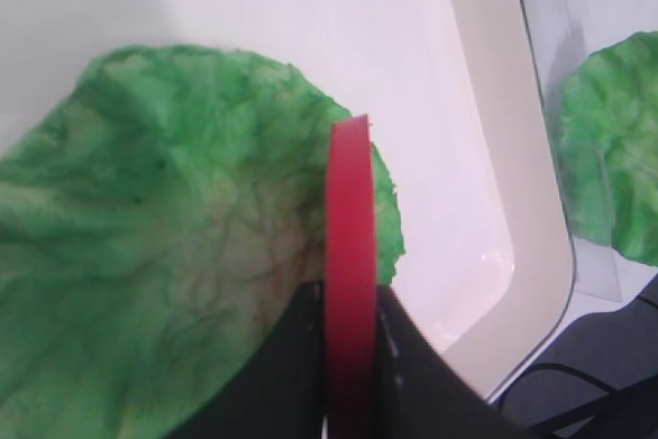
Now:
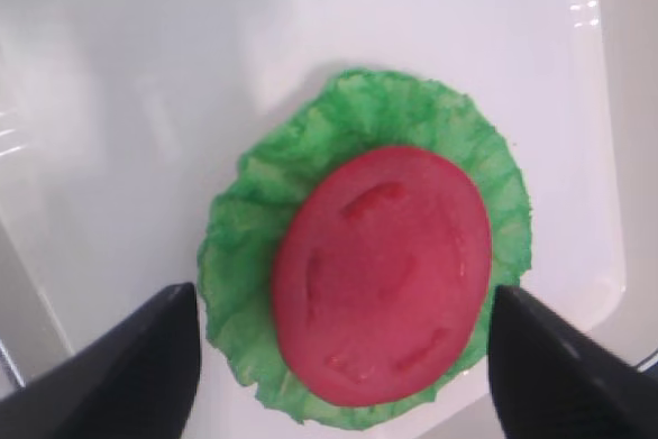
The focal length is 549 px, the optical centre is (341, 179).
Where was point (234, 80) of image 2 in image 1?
out of view
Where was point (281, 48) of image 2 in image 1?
[38, 32]
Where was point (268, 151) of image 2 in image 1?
[17, 169]
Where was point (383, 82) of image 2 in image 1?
[173, 60]
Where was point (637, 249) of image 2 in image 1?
[520, 221]
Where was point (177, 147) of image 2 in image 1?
out of view
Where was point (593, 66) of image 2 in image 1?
[445, 29]
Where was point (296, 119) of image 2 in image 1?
[49, 122]
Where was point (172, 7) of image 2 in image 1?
out of view
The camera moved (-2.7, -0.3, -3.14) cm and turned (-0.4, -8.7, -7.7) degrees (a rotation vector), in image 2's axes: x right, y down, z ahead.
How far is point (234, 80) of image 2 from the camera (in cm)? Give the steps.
Same point in image 1: out of view, so can't triangulate
Depth ≈ 16.8 cm
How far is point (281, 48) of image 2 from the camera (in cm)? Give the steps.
Same point in image 1: (38, 32)
Lens distortion: small
Corrected for the turn = (38, 32) rotated by (0.4, 8.7, 7.7) degrees = (159, 6)
Disparity in x = 159 - 281 = -122 px
Pixels from centre = 159 - 341 = -182 px
Depth = (focal length * move right - pixels from centre * move ahead) / disparity = (549 * (-2.7) - (-182) * (-3.14)) / (-122) = (-1482.3 - 571.48) / (-122) = -2053.78 / (-122) = 16.8 cm
